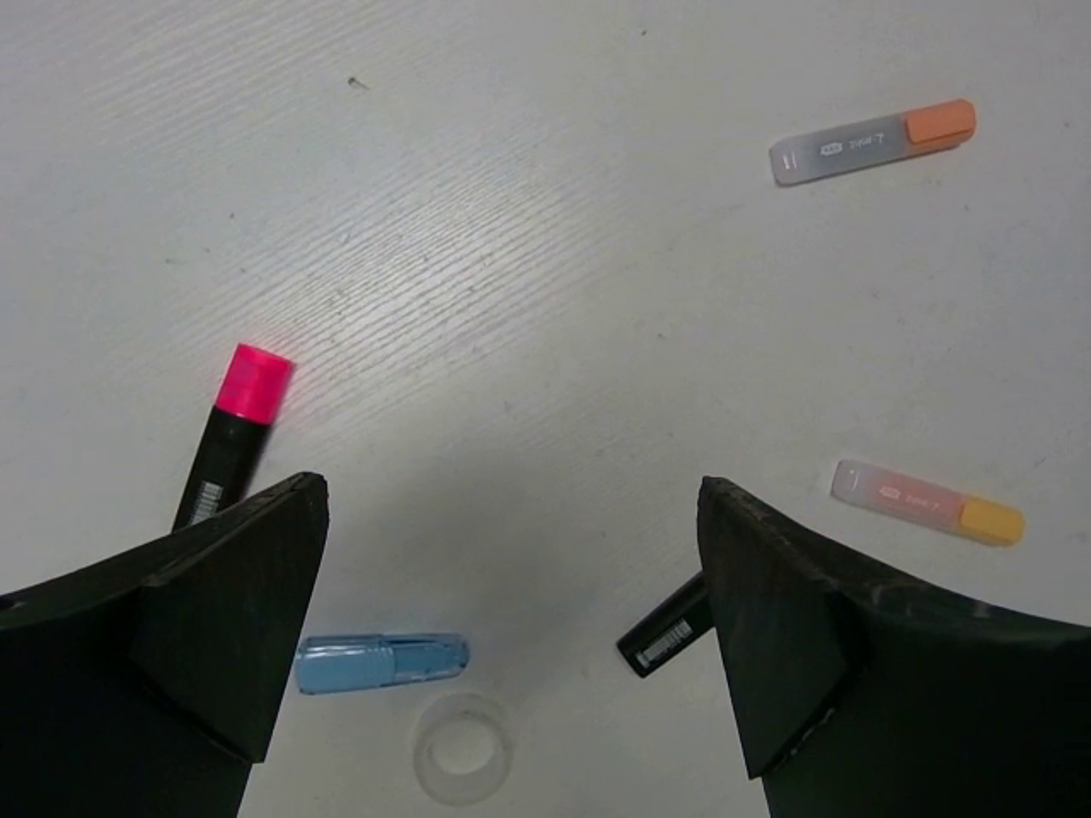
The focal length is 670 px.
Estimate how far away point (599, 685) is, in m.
0.365
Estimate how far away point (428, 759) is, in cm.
34.8
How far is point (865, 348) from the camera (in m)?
0.378
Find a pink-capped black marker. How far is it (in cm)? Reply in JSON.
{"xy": [256, 382], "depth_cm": 31.5}
